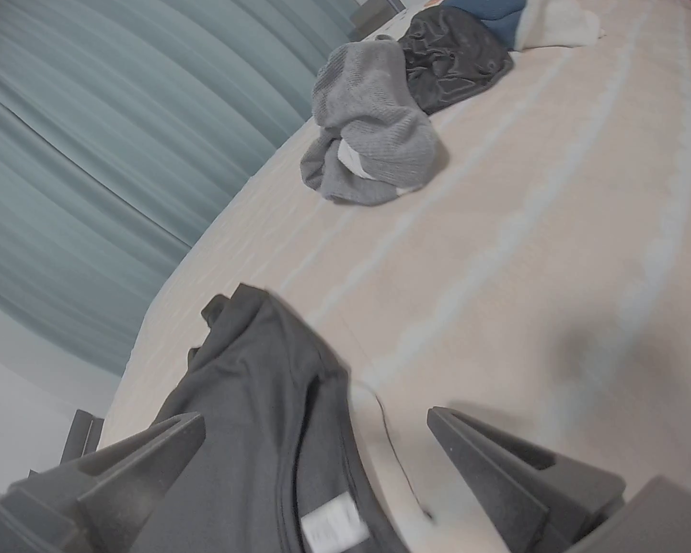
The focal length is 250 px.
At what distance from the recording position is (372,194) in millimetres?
227

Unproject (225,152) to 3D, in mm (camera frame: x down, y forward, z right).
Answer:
(-647, 1106, -593)

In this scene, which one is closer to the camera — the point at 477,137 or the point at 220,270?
the point at 477,137

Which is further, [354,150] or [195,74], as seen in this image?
[195,74]

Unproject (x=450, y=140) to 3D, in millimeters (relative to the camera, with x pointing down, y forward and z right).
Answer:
(-132, 221, 104)

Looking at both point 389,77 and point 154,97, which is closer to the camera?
point 389,77

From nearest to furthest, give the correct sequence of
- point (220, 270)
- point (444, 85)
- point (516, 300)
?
point (516, 300)
point (444, 85)
point (220, 270)

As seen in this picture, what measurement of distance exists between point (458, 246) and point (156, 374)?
0.552 meters

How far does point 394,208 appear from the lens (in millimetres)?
216

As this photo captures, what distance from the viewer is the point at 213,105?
3.158 ft

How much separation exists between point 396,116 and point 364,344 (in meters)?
0.187

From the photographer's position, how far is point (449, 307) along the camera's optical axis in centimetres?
13.5

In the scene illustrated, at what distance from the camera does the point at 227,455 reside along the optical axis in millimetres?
155

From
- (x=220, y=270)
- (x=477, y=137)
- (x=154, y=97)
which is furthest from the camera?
(x=154, y=97)

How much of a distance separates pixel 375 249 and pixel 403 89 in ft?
0.626

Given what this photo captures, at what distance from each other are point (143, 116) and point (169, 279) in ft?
2.740

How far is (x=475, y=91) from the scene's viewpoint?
23.7 centimetres

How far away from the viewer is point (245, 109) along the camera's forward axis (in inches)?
40.81

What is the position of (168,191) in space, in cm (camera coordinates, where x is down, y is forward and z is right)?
(-47.0, 109.1, -92.5)

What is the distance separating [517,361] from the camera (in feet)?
0.324

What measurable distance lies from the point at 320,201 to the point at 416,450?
11.65 inches

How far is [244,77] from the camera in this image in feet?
3.122

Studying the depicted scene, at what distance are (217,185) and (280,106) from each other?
528 mm
